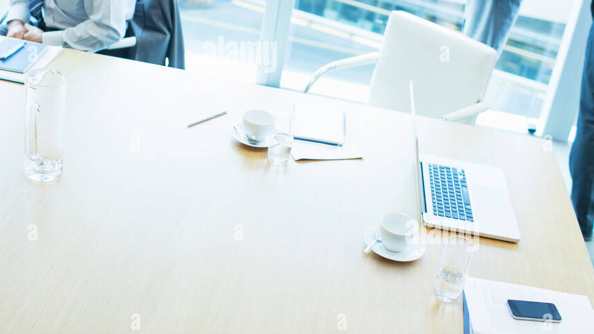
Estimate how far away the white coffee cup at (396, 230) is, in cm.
162.7
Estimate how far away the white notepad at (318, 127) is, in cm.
215.4
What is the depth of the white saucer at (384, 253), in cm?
163.0
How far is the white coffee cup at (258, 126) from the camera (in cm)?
200.6
